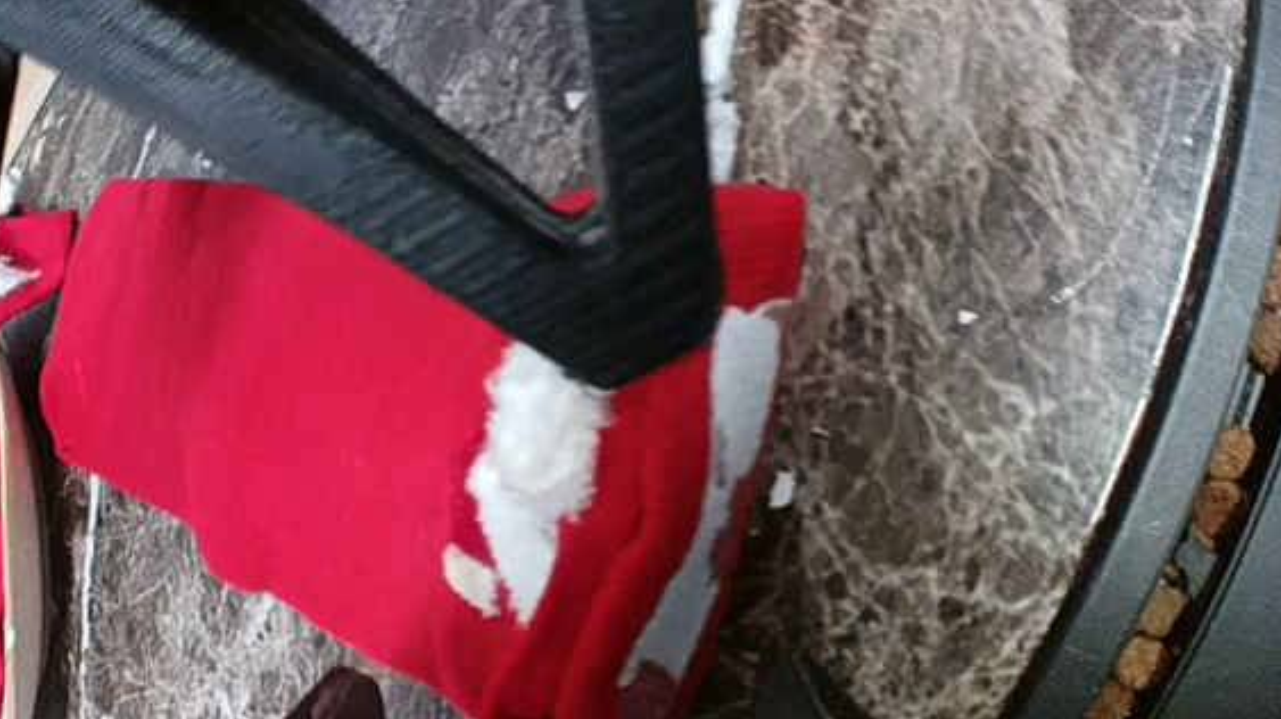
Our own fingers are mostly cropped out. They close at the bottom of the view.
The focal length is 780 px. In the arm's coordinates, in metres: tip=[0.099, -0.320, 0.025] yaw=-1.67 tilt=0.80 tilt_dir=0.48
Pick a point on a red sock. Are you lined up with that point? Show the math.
Red sock: at (328, 488)
Spot straight below the gripper: (571, 694)
Gap right in the picture ≈ -0.056 m
Gap up in the picture ≈ 0.026 m
Picture right, in the arm's axes = (cos(yaw), sin(yaw)) = (cos(-1.67), sin(-1.67)) = (-0.099, -0.995)
Picture up, in the arm's axes = (-sin(yaw), cos(yaw)) = (0.995, -0.099)
Move = gap right * picture right + gap up * picture up = -0.056 * (-0.099, -0.995) + 0.026 * (0.995, -0.099) = (0.031, 0.053) m
New position = tip + move = (0.099, -0.320) + (0.031, 0.053) = (0.130, -0.267) m
Length of the move = sqrt(0.031^2 + 0.053^2) = 0.061 m
Lined up (within 0.02 m)? 0.061 >= 0.02, so no
